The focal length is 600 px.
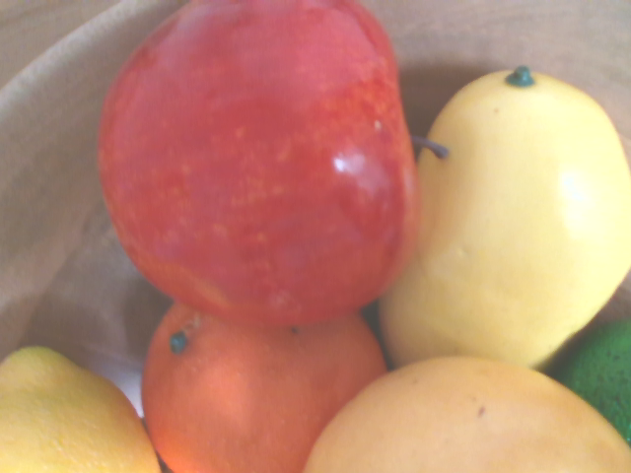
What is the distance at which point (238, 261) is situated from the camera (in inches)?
4.59

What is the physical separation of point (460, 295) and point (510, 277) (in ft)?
0.039

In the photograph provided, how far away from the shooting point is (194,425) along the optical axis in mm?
150

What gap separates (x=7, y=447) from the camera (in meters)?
0.141

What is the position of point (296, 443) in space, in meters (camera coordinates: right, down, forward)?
(-0.005, 0.052, 0.146)

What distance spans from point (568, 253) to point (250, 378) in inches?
3.14

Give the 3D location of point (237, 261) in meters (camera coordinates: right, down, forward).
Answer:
(-0.016, 0.006, 0.117)

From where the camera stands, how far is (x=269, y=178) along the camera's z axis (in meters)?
0.112

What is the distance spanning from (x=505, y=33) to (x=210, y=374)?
11.3 centimetres

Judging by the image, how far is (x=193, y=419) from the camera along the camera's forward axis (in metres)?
0.150

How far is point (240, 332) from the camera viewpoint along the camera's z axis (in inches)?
5.97

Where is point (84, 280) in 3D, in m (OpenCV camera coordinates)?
(-0.068, 0.014, 0.176)

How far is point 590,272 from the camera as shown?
0.446 feet

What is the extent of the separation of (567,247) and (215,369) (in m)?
0.088

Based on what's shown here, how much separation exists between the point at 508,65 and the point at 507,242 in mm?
51

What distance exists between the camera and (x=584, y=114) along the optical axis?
0.139m

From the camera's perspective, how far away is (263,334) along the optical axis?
151mm

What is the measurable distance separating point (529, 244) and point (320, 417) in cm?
6.4
